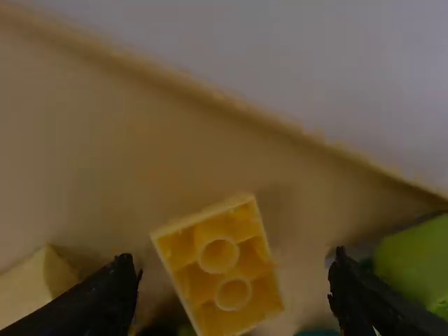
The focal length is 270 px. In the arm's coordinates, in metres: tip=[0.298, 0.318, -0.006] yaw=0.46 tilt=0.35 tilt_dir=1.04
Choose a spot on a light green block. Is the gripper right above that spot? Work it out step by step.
Light green block: at (416, 263)
Spot straight below the gripper: (231, 269)
Error right in the picture ~ 0.064 m
Error up in the picture ~ 0.001 m
Picture right, in the arm's axes = (cos(yaw), sin(yaw)) = (cos(0.46), sin(0.46)) = (0.896, 0.444)
Picture up, in the arm's axes = (-sin(yaw), cos(yaw)) = (-0.444, 0.896)
Move = error right * picture right + error up * picture up = 0.064 * (0.896, 0.444) + 0.001 * (-0.444, 0.896) = (0.057, 0.029) m
New position = tip + move = (0.298, 0.318) + (0.057, 0.029) = (0.355, 0.347) m
Length of the move = sqrt(0.057**2 + 0.029**2) = 0.064 m
Lined up (within 0.02 m)? 0.064 >= 0.02, so no
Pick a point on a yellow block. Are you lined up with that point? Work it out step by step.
Yellow block: at (218, 255)
Spot straight below the gripper: (231, 269)
Error right in the picture ~ -0.005 m
Error up in the picture ~ 0.008 m
Picture right, in the arm's axes = (cos(yaw), sin(yaw)) = (cos(0.46), sin(0.46)) = (0.896, 0.444)
Picture up, in the arm's axes = (-sin(yaw), cos(yaw)) = (-0.444, 0.896)
Move = error right * picture right + error up * picture up = -0.005 * (0.896, 0.444) + 0.008 * (-0.444, 0.896) = (-0.008, 0.005) m
New position = tip + move = (0.298, 0.318) + (-0.008, 0.005) = (0.290, 0.323) m
Length of the move = sqrt((-0.008)**2 + 0.005**2) = 0.009 m
Lined up (within 0.02 m)? 0.009 < 0.02, so yes
